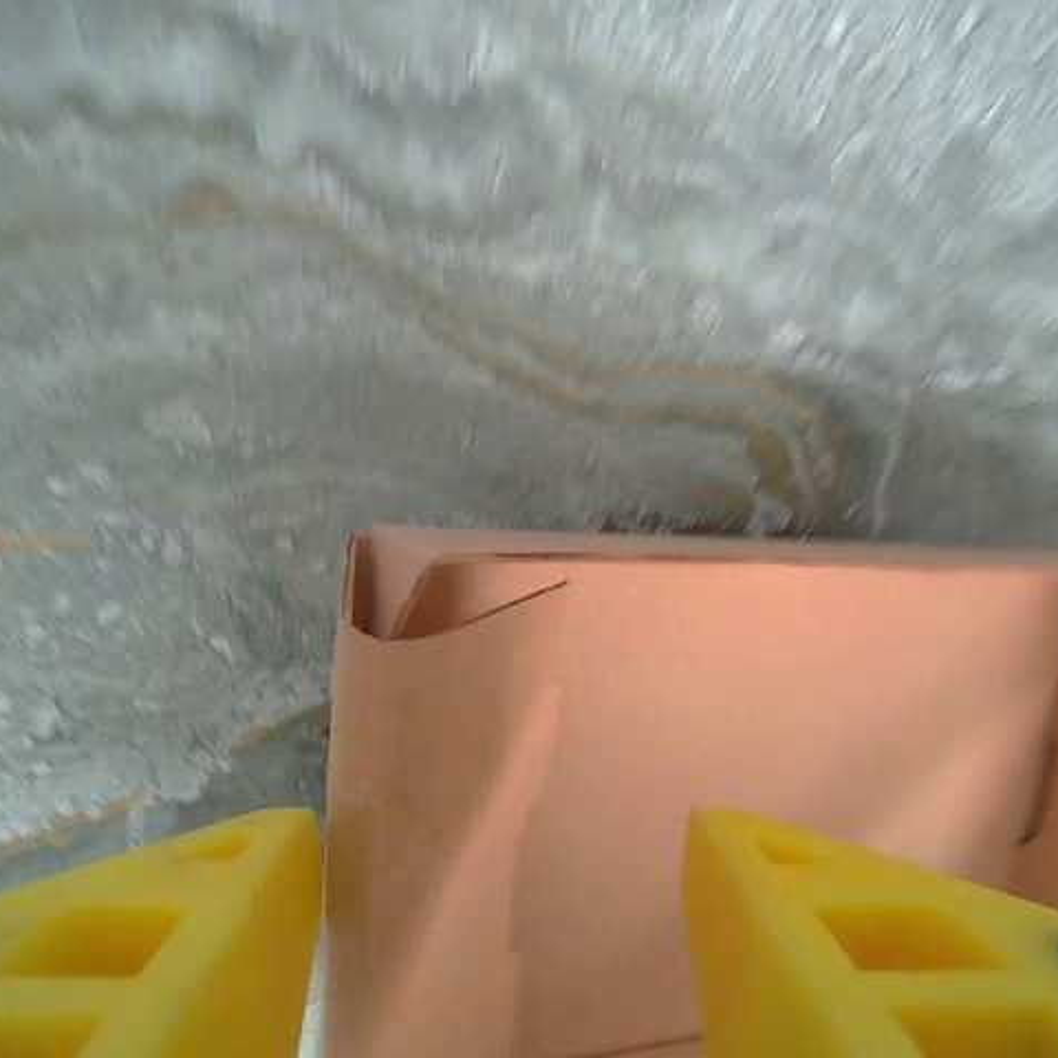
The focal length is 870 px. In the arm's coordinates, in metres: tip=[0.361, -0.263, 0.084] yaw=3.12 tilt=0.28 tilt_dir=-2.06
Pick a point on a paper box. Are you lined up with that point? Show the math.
Paper box: pixel (765, 728)
Where the gripper would land: (455, 654)
Error right in the image ≈ 0.057 m
Error up in the image ≈ -0.016 m
Image right, in the arm's axes = (cos(yaw), sin(yaw)) = (cos(3.12), sin(3.12)) = (-1.000, 0.022)
Image up, in the arm's axes = (-sin(yaw), cos(yaw)) = (-0.022, -1.000)
Move = error right · image right + error up · image up = 0.057 · (-1.000, 0.022) + (-0.016) · (-0.022, -1.000) = (-0.057, 0.017) m
New position = tip + move = (0.361, -0.263) + (-0.057, 0.017) = (0.304, -0.246) m
Distance to move = √((-0.057)² + 0.017²) = 0.059 m
Lined up (within 0.02 m)? 0.059 ≥ 0.02, so no
